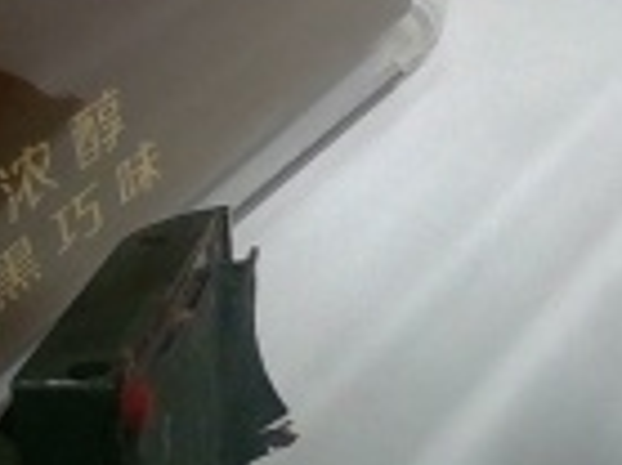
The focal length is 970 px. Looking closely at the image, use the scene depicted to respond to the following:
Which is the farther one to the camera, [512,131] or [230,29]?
[512,131]

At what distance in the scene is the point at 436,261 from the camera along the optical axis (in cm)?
13.4

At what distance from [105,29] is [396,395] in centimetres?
5.7

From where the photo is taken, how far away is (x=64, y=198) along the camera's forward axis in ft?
0.34

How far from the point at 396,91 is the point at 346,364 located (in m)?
0.05

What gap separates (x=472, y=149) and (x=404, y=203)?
1.5 cm

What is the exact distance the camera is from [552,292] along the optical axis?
13.2 centimetres

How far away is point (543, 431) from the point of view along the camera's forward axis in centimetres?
12.0

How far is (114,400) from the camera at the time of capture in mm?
66

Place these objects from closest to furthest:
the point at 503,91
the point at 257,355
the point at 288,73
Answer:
the point at 257,355, the point at 288,73, the point at 503,91

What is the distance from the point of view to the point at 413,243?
13.6 centimetres

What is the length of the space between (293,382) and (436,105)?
2.09 inches

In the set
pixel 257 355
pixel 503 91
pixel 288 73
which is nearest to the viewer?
pixel 257 355

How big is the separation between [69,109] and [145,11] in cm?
1.2

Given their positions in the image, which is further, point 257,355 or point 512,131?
point 512,131

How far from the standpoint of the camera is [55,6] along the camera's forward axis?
89 mm

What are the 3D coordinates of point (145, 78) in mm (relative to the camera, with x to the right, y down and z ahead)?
(-17, -16, 105)

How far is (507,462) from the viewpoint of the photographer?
117mm

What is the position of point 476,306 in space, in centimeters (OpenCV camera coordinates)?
(2.3, 1.0, 13.0)

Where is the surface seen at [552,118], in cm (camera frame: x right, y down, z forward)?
(3.8, -1.8, 15.2)

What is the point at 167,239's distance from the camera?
0.317ft

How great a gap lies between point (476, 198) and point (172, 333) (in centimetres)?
7.5
